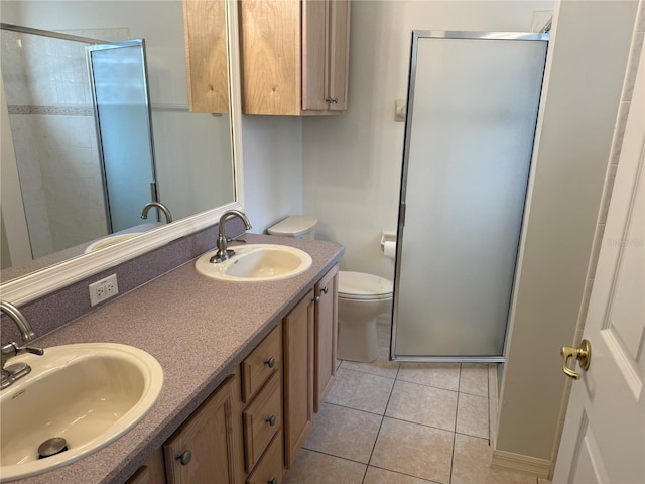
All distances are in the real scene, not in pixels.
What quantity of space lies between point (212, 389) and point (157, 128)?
1128mm

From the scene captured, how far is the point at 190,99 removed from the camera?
6.40 feet

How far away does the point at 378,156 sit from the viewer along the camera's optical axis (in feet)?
9.72

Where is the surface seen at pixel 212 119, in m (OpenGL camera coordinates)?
(-0.50, 0.56, -2.07)

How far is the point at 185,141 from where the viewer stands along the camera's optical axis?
1.95m

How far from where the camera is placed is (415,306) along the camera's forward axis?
262 centimetres

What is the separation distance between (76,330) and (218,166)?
3.54 feet

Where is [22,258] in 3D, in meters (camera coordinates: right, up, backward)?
(-0.82, -0.05, -1.24)

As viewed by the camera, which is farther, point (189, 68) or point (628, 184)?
point (189, 68)

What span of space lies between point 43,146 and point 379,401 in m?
1.95

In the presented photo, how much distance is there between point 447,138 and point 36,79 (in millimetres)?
1781

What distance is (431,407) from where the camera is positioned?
239 cm

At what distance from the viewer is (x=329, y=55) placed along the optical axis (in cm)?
238

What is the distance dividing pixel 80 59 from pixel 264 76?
2.95ft

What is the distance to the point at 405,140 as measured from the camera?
7.50 ft

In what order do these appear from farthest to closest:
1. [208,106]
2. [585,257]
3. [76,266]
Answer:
[208,106], [585,257], [76,266]

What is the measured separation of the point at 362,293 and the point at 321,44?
1356mm

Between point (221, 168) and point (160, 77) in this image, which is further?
point (221, 168)

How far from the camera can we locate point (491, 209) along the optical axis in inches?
93.5

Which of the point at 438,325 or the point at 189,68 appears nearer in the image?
the point at 189,68

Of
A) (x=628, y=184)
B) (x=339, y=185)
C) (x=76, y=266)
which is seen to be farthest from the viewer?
(x=339, y=185)

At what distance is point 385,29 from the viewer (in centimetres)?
275

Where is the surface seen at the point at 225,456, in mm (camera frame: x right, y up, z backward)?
(-266, -587, -1246)
